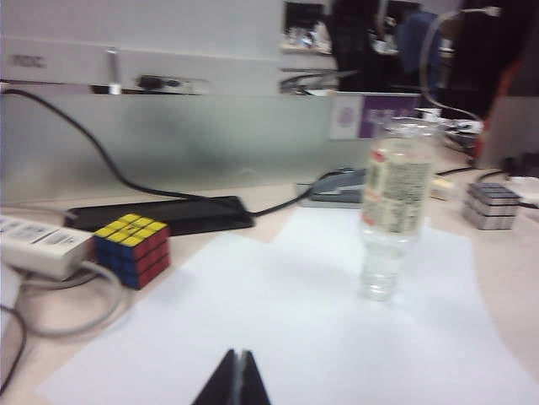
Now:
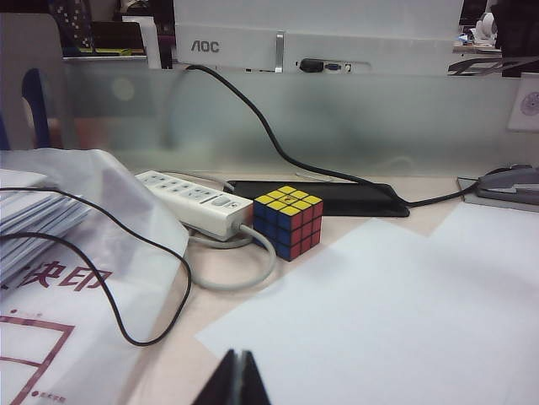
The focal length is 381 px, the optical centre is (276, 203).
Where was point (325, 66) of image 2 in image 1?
[164, 83]
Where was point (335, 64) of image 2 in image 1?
[174, 81]
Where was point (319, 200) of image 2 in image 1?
[164, 225]
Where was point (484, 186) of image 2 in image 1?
[316, 191]
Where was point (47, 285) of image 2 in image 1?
out of view
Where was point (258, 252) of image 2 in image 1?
[104, 286]
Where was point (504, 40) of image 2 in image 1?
[338, 46]
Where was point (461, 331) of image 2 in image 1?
[294, 326]
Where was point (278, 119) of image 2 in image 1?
[118, 140]
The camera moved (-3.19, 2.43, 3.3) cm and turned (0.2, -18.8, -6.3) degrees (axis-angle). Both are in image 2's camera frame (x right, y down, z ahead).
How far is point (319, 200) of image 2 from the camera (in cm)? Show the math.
In image 1: (164, 225)
Lens distortion: small
With the camera's turn undone = (164, 225) rotated by (-0.2, 18.8, 6.3) degrees = (290, 220)
Disparity in x = 290 − 319 = -29 px
Pixels from centre = 290 − 276 = 14 px
Depth = (focal length × move right − pixels from centre × move ahead) ÷ disparity = (381 × (-3.19) − 14 × 3.3) ÷ (-29) = (-1215.39 − 46.2) ÷ (-29) = -1261.59 ÷ (-29) = 43.5 cm
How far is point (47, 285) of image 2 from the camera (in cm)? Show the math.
In image 1: out of view, so can't triangulate
Depth by eye ≈ 32.4 cm
